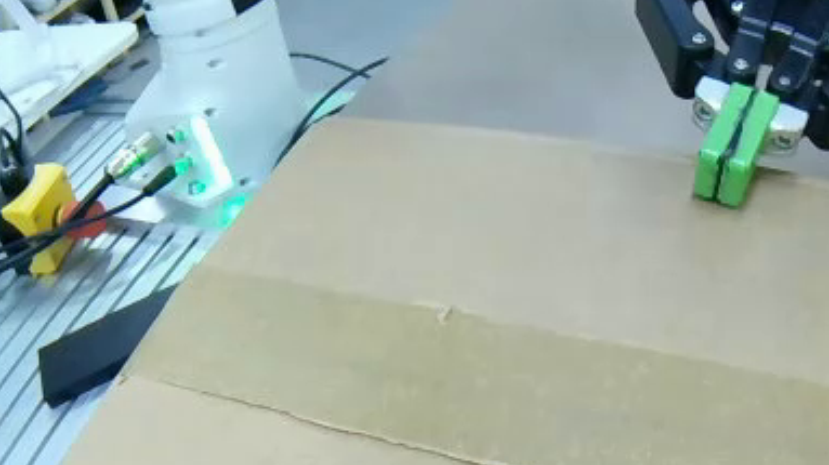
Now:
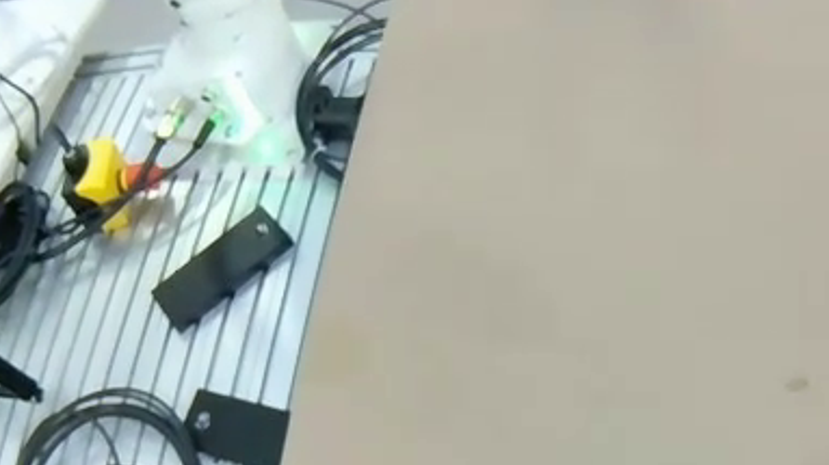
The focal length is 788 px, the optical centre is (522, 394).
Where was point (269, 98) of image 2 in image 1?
[243, 154]
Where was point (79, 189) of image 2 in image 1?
[5, 211]
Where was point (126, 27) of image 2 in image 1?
hidden
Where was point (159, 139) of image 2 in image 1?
[108, 175]
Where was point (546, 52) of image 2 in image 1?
[573, 113]
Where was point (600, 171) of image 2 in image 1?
[605, 264]
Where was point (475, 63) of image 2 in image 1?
[472, 114]
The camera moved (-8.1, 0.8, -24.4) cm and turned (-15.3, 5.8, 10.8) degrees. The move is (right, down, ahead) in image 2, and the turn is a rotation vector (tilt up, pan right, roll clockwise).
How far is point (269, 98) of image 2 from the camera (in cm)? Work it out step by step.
Same point in image 1: (243, 154)
Lens distortion: too large to triangulate
Depth by eye ≈ 79.0 cm
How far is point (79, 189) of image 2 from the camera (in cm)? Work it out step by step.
Same point in image 1: (5, 211)
Lens distortion: too large to triangulate
Depth by eye ≈ 72.4 cm
